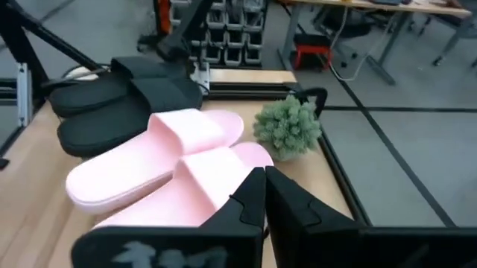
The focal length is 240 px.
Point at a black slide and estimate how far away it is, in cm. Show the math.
Location: (78, 99)
Opposite edges: (51, 102), (164, 62)
Size in pixels = sqrt((164 - 51)**2 + (102 - 62)**2) = 120 px
Physical size ~ 19.8 cm
Depth = focal length * physical size / size in pixels = 240 * 19.8 / 120 = 39.6 cm
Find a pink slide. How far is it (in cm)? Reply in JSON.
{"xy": [118, 177], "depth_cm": 28.8}
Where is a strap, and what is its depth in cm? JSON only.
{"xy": [199, 133], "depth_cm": 32.2}
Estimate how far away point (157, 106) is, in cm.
35.6
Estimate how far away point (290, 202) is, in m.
0.069
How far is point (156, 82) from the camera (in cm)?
39.8
